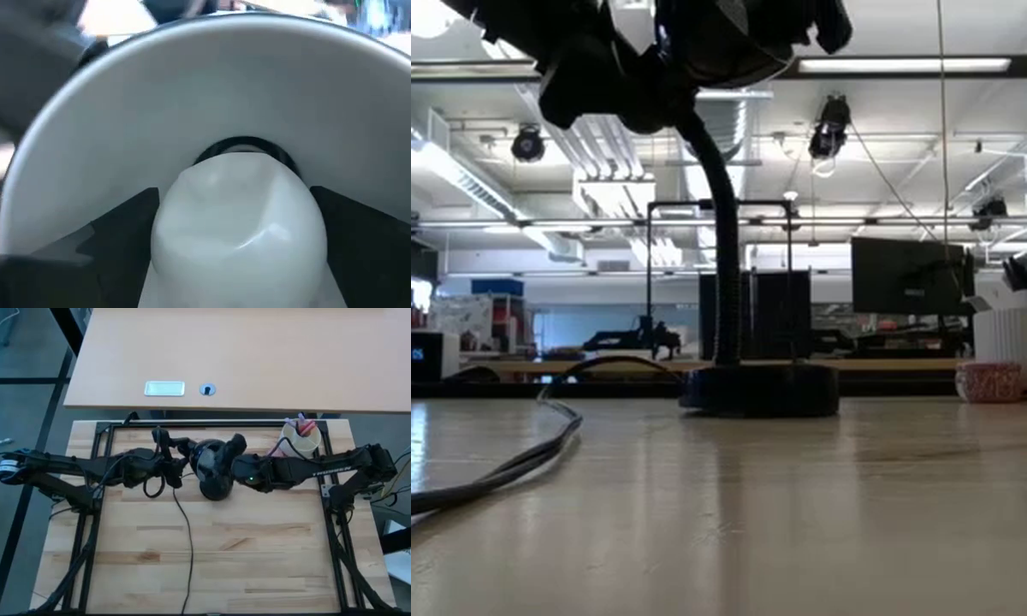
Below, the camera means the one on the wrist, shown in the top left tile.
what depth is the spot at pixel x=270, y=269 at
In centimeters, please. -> 7.7cm
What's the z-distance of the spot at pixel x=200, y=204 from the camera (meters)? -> 0.089m
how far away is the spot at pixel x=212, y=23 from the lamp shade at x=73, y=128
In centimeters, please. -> 5.1cm
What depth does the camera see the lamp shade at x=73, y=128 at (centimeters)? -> 8.5cm
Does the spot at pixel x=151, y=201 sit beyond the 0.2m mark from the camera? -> Nope
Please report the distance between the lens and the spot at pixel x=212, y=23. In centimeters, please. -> 6.6cm
